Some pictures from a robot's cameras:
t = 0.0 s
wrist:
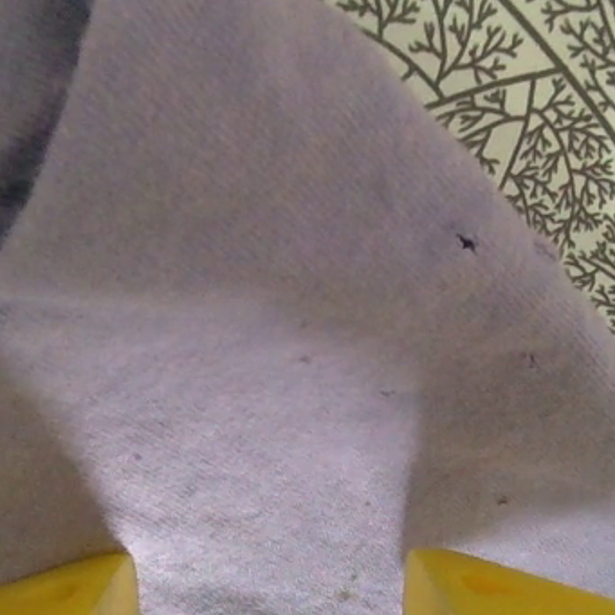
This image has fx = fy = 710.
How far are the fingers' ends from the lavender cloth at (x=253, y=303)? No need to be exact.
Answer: 42 mm.
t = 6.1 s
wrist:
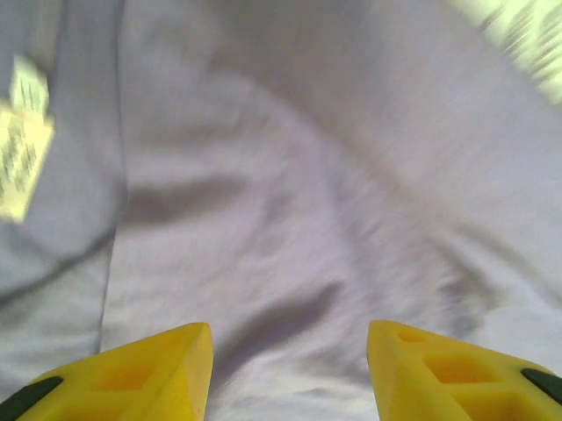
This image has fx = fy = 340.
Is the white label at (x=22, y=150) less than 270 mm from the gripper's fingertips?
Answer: Yes.
